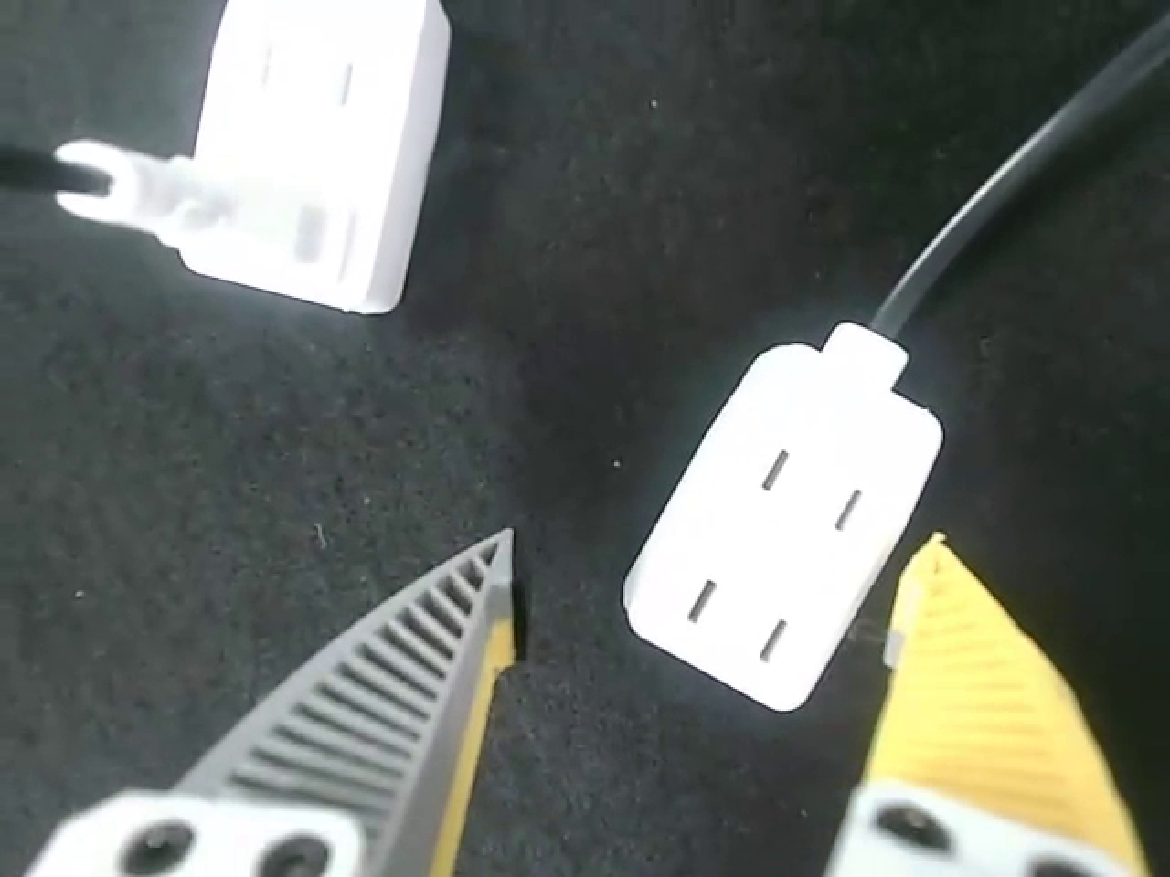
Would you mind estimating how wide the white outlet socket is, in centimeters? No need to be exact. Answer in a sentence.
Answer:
It's about 3 centimetres across.
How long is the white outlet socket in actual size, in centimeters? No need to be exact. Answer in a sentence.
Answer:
I'd guess 5 centimetres.
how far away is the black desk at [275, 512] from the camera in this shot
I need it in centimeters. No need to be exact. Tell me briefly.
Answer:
Roughly 15 centimetres.
